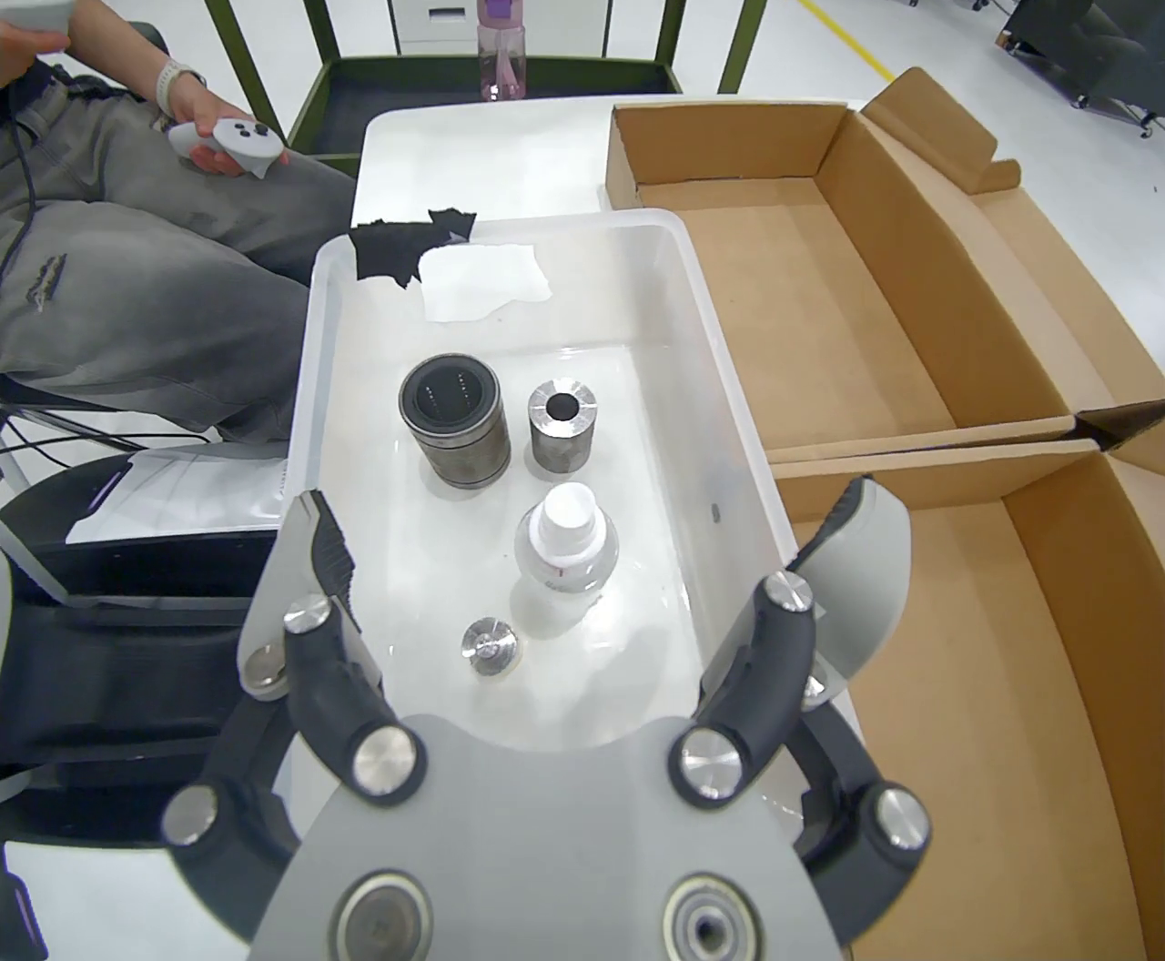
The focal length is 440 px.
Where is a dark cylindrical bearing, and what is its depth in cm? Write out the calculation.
Position in the image: (450, 399)
Edges: (441, 354), (466, 488)
Apparent size = sqrt((466 - 441)^2 + (488 - 354)^2) = 136 px
Real size: about 7.7 cm
Depth = focal length * real size / apparent size = 440 * 7.7 / 136 = 24.9 cm
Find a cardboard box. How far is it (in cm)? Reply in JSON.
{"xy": [1013, 695], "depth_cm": 21.7}
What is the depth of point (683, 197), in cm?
38.1
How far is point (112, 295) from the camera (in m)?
0.38
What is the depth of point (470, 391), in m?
0.24
